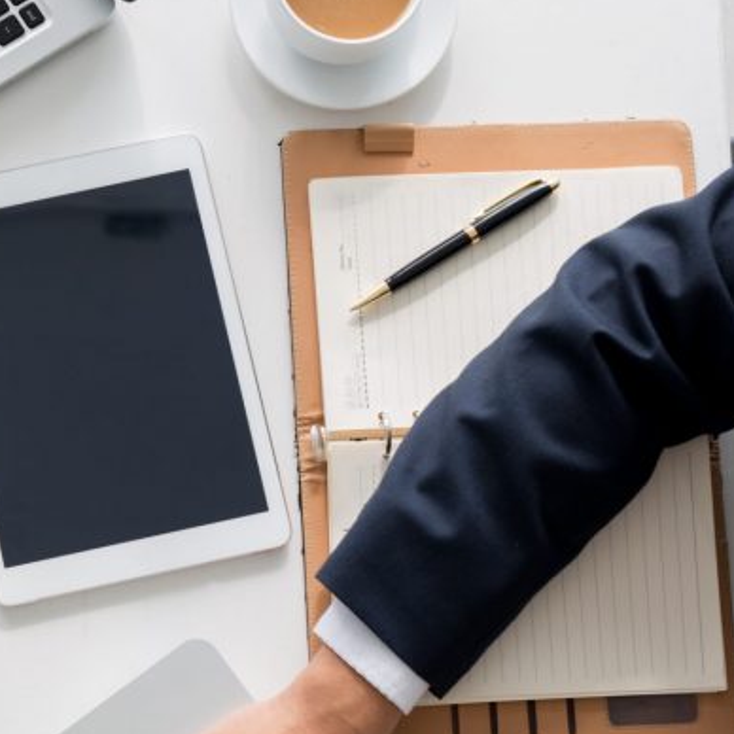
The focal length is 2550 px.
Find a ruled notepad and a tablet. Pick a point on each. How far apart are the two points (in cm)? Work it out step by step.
Ruled notepad: pixel (430, 341), depth ≈ 136.4 cm
Tablet: pixel (99, 371), depth ≈ 136.1 cm
Gap in the image plane ≈ 17.8 cm
Depth gap = 136.4 − 136.1 = 0.3 cm
Total distance = √(gap in the image plane² + depth gap²) = √(17.8² + 0.3²) = 17.8 cm
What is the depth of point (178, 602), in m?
1.359
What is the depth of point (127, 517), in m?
1.354
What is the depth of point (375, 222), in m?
1.372
